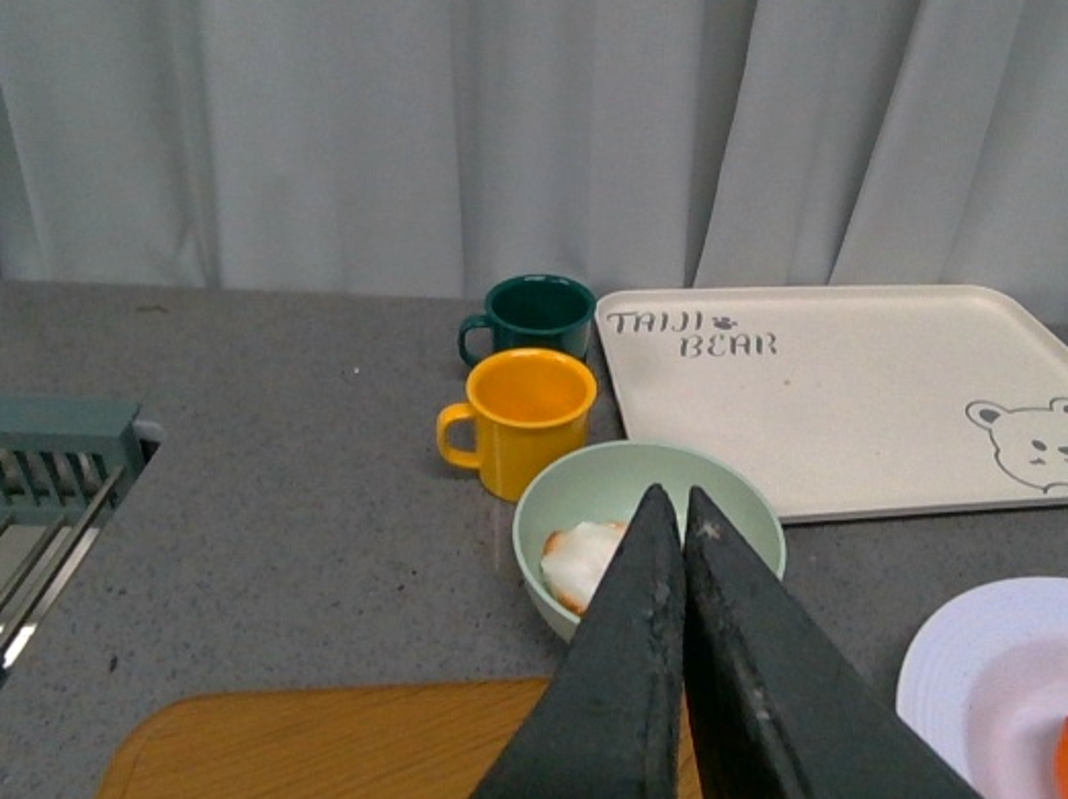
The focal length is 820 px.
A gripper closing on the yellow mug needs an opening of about 2.9in.
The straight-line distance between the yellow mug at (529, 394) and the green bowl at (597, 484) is 3.3in.
